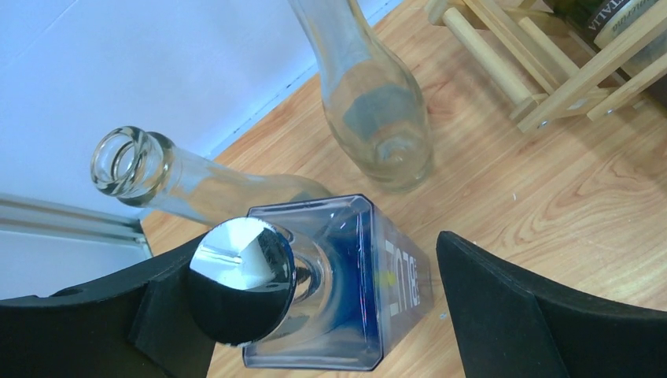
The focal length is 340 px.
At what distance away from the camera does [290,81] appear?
488 mm

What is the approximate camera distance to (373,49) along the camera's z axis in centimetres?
20.7

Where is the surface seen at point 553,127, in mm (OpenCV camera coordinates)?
(231, -70, 363)

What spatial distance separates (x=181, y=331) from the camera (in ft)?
0.32

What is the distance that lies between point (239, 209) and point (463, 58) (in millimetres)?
356

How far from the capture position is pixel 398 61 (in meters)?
0.25

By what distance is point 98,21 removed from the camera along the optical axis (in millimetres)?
307

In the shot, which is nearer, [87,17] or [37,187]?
[87,17]

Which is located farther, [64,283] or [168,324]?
[64,283]

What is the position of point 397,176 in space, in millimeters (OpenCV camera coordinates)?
(59, -16, 344)

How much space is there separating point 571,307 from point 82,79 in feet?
1.41

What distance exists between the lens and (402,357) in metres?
0.35

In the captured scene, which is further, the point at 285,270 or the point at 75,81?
the point at 75,81

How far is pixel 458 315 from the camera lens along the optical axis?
0.12 m

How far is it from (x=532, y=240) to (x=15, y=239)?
1.872 ft

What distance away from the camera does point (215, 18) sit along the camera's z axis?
14.40 inches

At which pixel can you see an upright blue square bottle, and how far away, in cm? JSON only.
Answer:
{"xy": [370, 291], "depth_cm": 11.3}

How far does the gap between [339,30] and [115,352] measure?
16.8 centimetres
